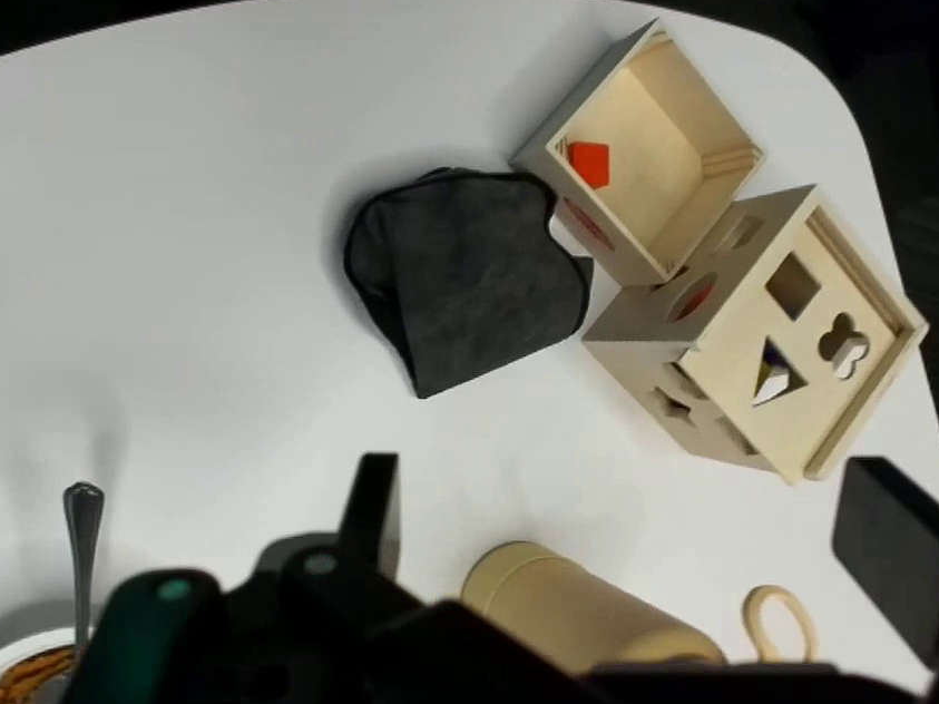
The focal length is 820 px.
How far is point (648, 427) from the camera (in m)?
0.646
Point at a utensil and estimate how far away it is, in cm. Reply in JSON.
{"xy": [80, 497], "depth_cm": 41.9}
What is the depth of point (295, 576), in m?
0.112
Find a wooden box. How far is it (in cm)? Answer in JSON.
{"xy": [783, 316], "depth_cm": 52.9}
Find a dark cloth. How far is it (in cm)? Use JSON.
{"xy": [471, 285], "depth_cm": 53.5}
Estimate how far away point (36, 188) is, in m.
0.481
